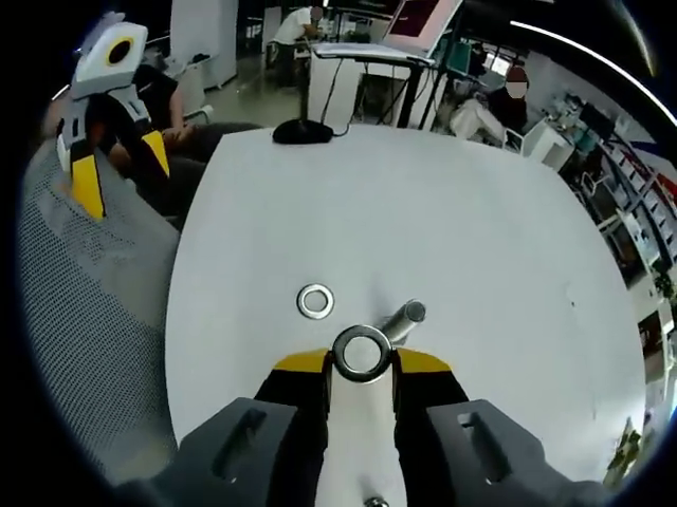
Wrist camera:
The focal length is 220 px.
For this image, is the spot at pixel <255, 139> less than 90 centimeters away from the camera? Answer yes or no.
Yes

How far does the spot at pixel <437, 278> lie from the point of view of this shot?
24.9 centimeters

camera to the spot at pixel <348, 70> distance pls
146.4 centimeters

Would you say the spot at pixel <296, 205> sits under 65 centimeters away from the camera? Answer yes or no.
Yes

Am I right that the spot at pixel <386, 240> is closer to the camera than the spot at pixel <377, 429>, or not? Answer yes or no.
No

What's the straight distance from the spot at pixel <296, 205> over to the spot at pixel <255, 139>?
21.8 centimeters

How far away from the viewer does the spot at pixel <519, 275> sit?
27.1 centimeters

